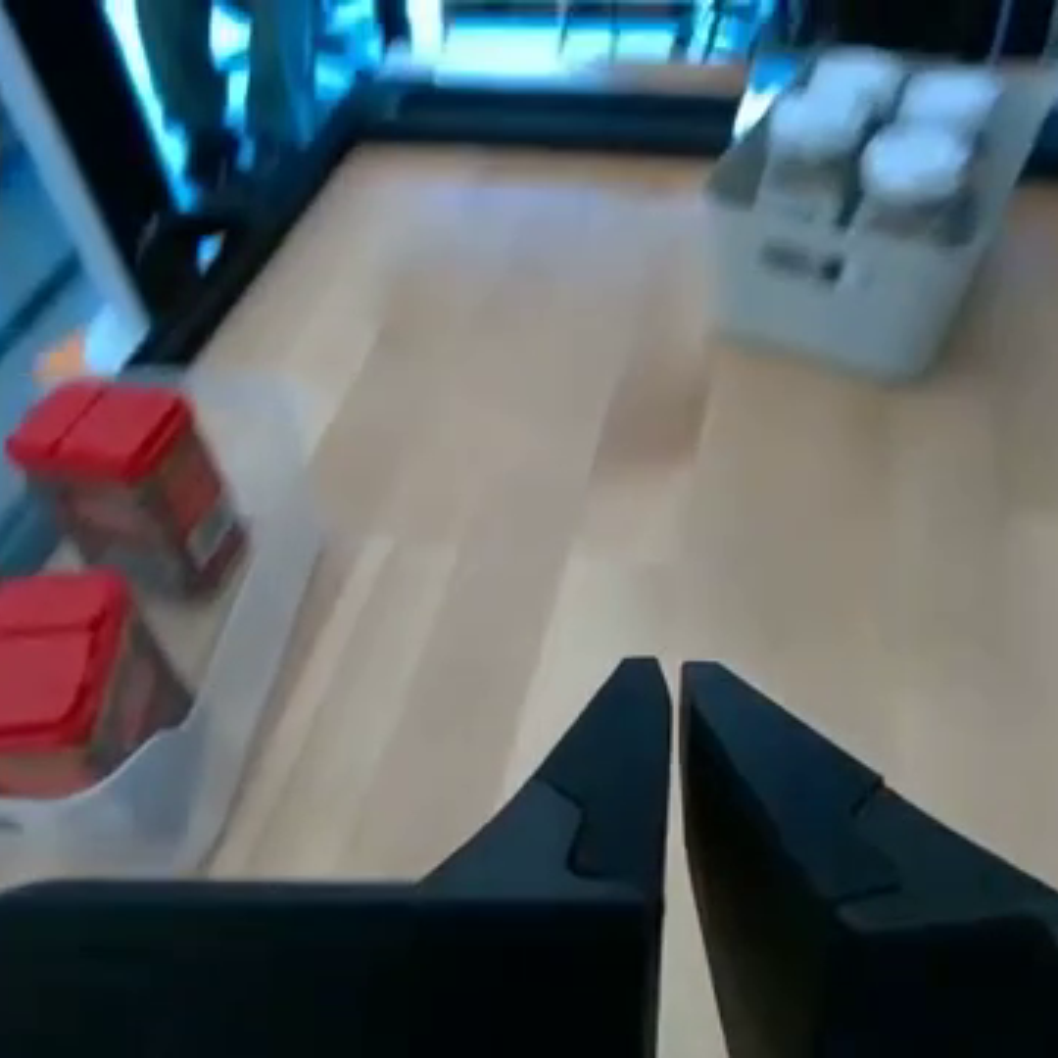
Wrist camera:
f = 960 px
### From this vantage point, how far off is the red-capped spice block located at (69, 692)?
The depth of the red-capped spice block located at (69, 692) is 28.8 cm.

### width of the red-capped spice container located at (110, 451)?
A grasp on the red-capped spice container located at (110, 451) requires a jaw opening of about 10.0 cm.

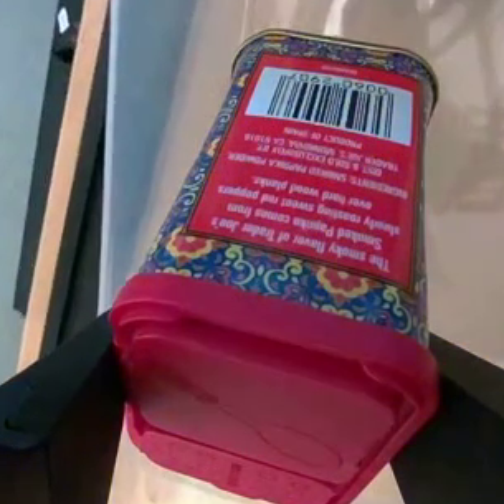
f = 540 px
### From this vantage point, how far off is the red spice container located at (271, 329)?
The depth of the red spice container located at (271, 329) is 6.8 cm.

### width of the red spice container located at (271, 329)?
A grasp on the red spice container located at (271, 329) requires a jaw opening of about 4.0 cm.

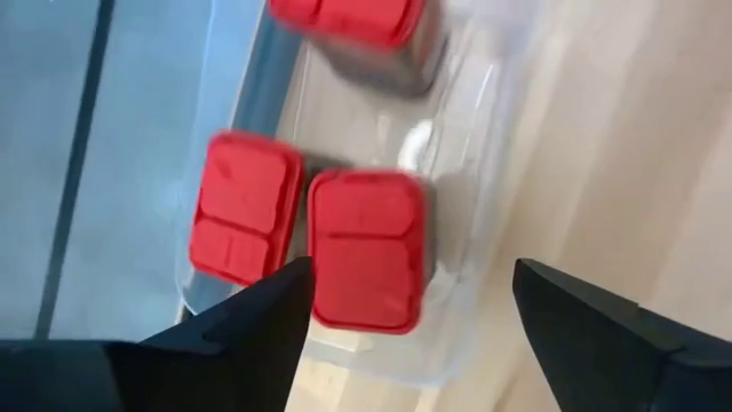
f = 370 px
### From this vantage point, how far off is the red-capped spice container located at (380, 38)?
The depth of the red-capped spice container located at (380, 38) is 13.4 cm.

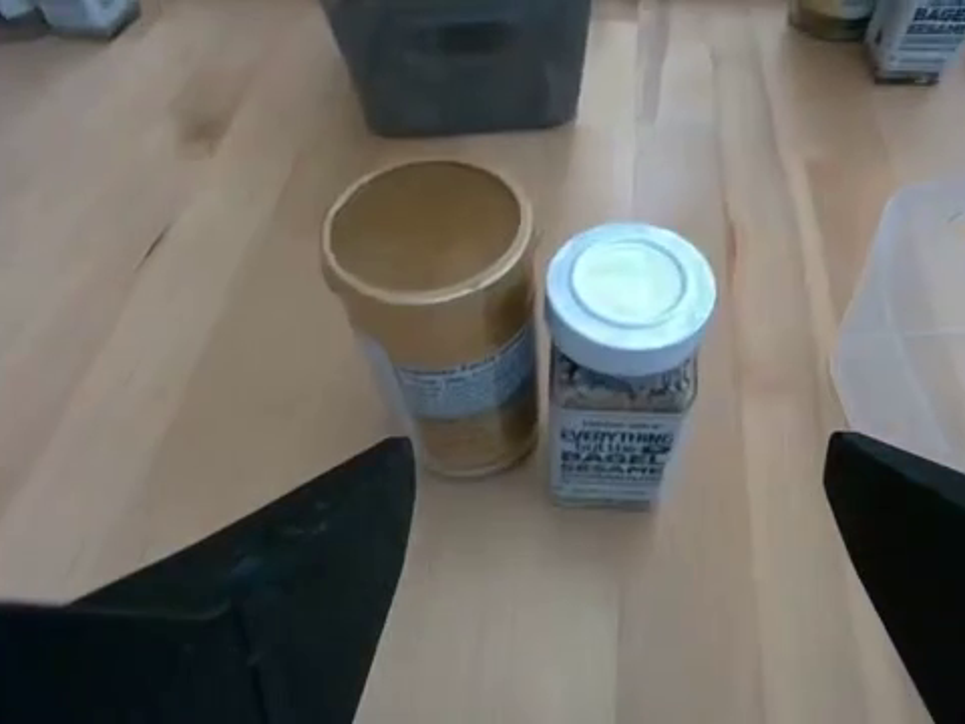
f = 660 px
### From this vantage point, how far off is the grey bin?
The depth of the grey bin is 33.4 cm.

